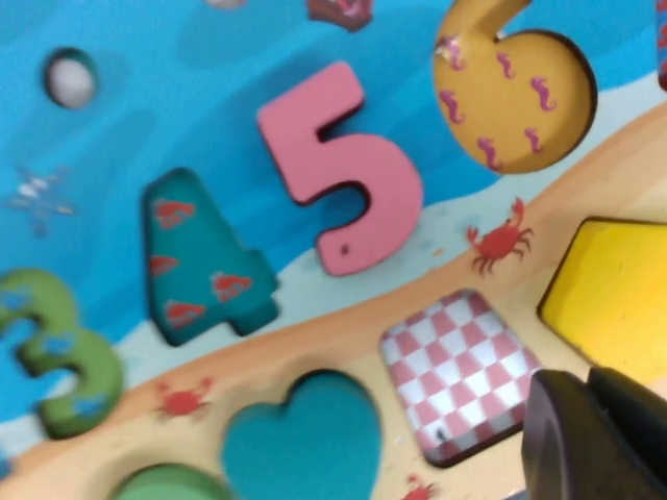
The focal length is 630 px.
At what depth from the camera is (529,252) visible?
13.4 centimetres

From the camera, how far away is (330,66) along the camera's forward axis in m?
0.127

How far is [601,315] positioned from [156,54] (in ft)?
0.350

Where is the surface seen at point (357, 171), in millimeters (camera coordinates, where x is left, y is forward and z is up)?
(-4, 129, 17)

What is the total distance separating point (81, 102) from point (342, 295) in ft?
0.226

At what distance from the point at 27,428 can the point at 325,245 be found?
3.36 inches

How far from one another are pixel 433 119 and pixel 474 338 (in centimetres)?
5.0

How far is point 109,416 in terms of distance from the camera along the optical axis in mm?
148

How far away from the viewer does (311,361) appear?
0.467ft

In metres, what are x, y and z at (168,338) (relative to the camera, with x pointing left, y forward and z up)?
(0.038, 0.144, -0.019)

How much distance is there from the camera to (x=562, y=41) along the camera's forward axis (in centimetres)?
13.0

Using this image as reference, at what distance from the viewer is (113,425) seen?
14.9 centimetres

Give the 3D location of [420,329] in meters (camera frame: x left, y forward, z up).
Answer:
(-0.019, 0.144, -0.017)

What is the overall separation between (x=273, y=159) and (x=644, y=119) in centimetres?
7.6

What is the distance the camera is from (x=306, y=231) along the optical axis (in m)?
0.136

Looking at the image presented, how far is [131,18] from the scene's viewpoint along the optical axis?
0.132m

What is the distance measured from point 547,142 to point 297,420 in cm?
8.0

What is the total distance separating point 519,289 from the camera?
0.136 metres
